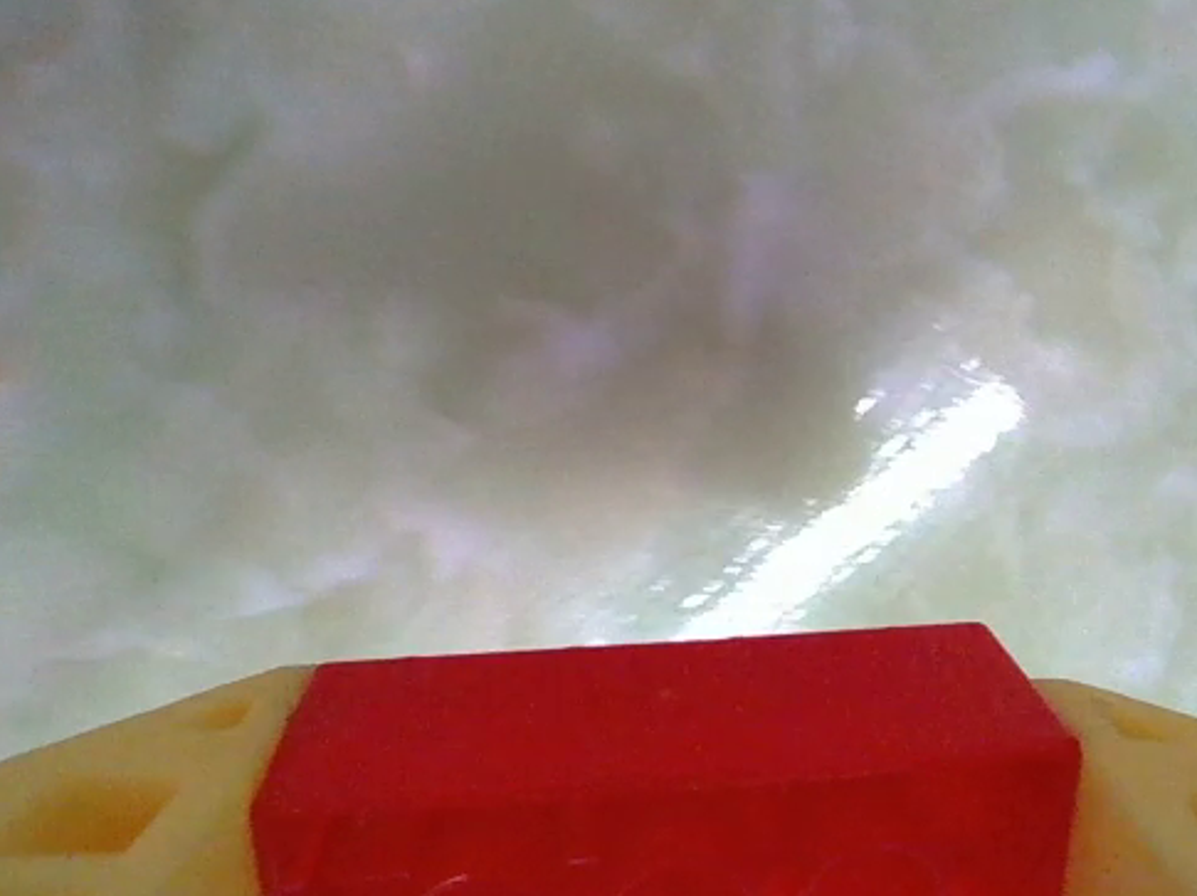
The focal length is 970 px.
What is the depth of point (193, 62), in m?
0.130
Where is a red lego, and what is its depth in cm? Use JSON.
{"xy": [847, 793], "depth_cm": 7.2}
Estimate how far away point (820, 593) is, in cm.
15.1
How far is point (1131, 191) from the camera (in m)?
0.139
